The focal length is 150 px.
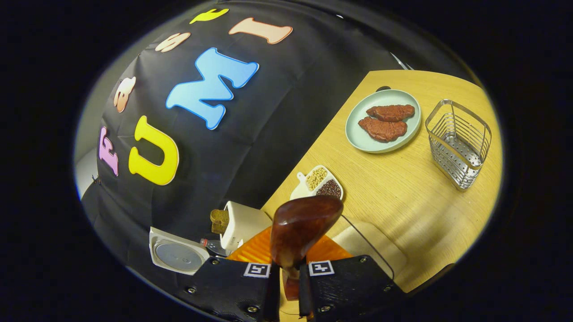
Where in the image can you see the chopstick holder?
(459,142)

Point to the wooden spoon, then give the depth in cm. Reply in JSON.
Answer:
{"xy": [299, 232], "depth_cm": 6.1}

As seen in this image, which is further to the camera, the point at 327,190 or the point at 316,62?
the point at 316,62

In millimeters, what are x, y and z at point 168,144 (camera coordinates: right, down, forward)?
(-503, -96, 448)

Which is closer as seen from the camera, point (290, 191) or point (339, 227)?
point (339, 227)

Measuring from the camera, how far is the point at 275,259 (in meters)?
0.075

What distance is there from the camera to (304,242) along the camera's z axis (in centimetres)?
6.5

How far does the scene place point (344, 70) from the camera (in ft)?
1.517

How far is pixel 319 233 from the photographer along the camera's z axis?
0.205 feet

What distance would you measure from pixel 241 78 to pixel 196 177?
50.3 cm

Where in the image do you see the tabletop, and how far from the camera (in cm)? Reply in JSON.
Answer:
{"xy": [403, 188], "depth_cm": 18.6}

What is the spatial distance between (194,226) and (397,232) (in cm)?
87.4

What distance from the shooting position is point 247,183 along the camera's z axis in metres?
0.604

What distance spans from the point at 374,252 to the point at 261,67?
2.272 feet

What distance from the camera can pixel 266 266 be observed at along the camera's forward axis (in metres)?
0.065

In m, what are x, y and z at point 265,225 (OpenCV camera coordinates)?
(-0.060, 0.183, 0.347)

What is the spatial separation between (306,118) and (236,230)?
19.69 inches

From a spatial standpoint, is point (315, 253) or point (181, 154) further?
point (181, 154)

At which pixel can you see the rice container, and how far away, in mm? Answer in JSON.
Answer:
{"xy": [374, 243], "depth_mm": 168}

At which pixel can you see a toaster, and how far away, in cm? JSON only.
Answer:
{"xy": [244, 226], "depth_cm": 29.8}

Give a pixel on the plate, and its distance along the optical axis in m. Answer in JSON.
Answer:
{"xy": [363, 136], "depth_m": 0.307}

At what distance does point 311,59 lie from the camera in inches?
17.12

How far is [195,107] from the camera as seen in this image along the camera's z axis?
17.35 inches
